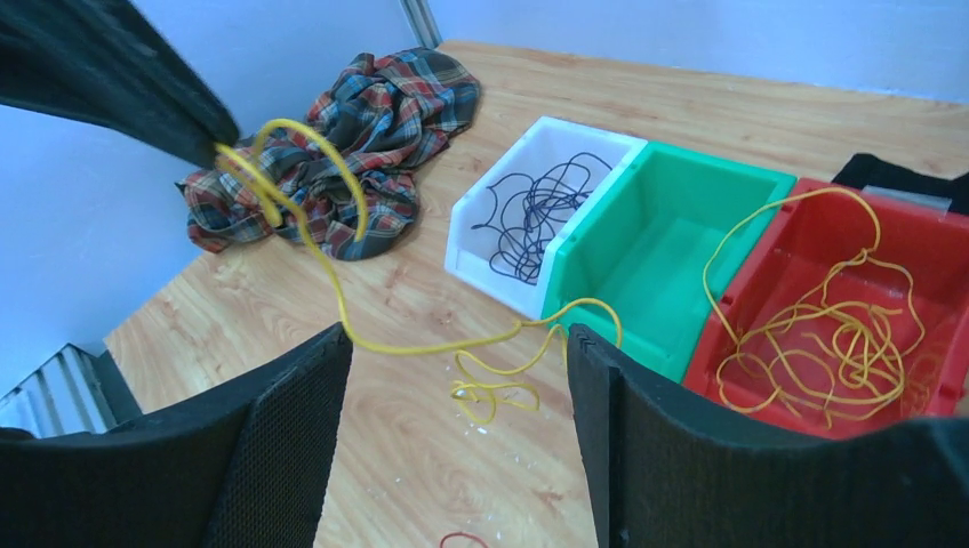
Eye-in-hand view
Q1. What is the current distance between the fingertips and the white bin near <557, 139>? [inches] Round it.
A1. The white bin near <557, 139> is located 15 inches from the end effector's fingertips.

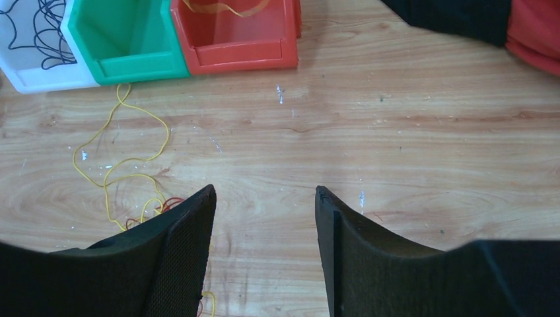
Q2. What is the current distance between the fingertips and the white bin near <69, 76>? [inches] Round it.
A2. The white bin near <69, 76> is located 13 inches from the end effector's fingertips.

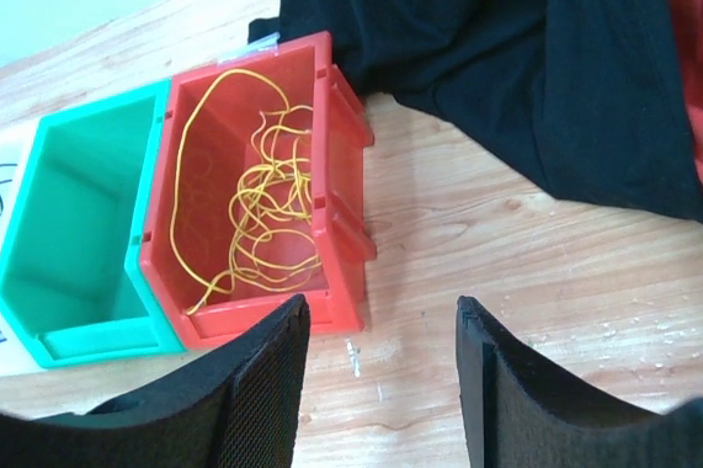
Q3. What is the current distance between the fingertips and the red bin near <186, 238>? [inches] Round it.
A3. The red bin near <186, 238> is located 9 inches from the end effector's fingertips.

